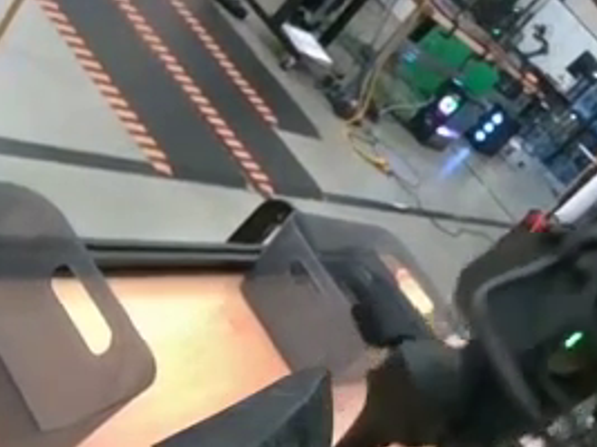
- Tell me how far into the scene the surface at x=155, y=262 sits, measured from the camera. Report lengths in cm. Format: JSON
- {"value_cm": 59.8}
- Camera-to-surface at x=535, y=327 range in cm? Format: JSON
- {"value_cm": 31.9}
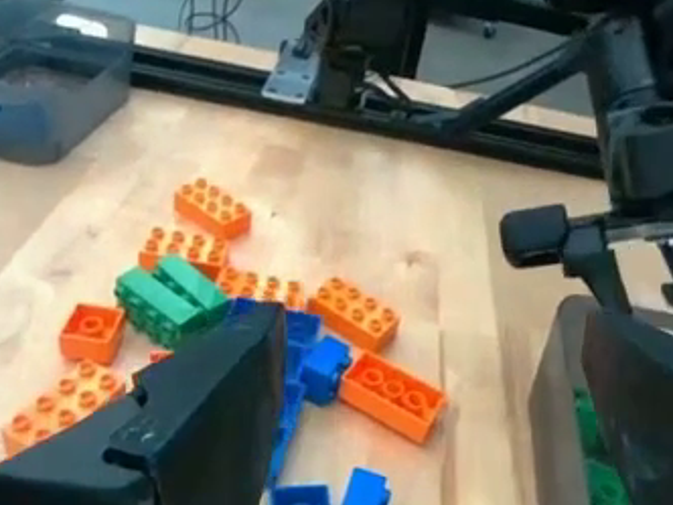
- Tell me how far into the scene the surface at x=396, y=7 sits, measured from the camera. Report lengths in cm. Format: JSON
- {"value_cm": 65.7}
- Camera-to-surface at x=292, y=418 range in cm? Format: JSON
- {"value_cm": 41.0}
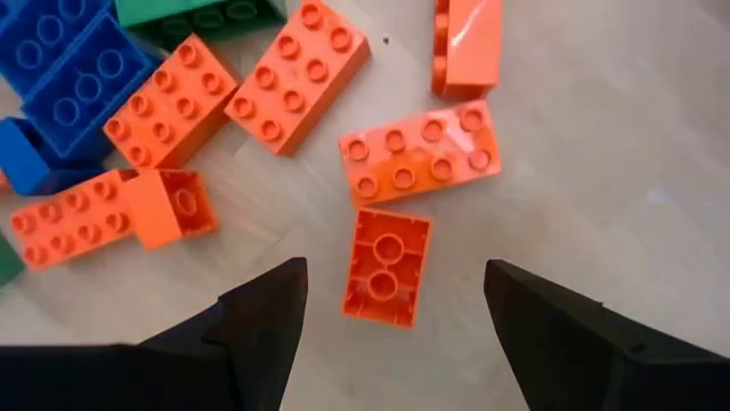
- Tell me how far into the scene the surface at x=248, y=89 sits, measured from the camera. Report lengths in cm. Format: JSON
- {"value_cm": 15.6}
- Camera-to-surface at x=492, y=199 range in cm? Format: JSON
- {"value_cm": 16.7}
